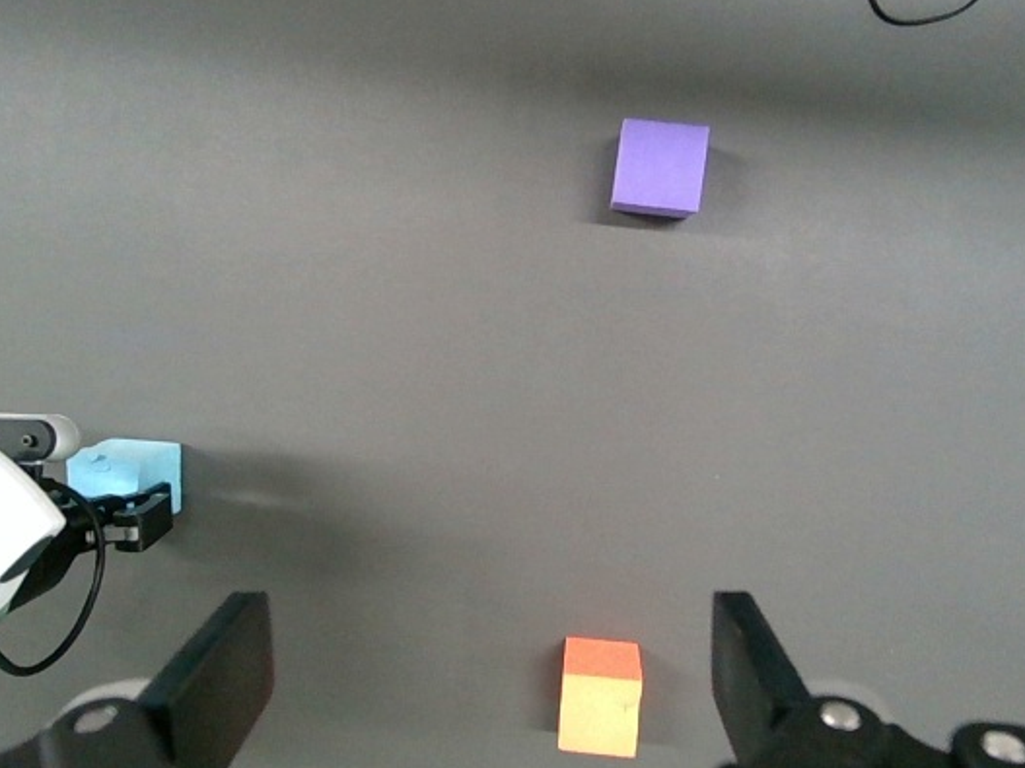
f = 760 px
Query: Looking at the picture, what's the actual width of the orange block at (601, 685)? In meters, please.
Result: 0.057 meters
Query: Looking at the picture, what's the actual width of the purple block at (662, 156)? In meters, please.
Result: 0.060 meters
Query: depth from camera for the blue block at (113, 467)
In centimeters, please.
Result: 58.4 centimeters
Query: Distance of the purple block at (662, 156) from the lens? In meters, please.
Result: 0.530 meters
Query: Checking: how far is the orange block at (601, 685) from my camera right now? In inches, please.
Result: 22.3 inches
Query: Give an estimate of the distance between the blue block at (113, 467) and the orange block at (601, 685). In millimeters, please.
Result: 413 millimeters
